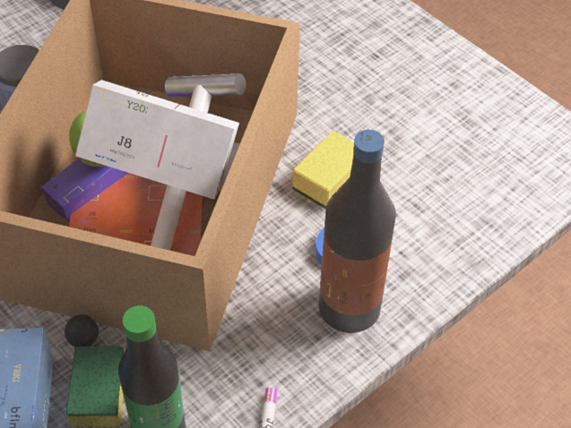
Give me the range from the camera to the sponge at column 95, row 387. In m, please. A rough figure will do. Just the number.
1.1
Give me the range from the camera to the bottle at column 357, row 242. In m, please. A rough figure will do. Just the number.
1.1
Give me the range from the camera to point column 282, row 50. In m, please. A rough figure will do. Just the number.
1.3
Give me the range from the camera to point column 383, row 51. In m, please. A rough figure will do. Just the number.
1.5
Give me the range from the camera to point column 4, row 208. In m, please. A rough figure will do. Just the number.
1.2
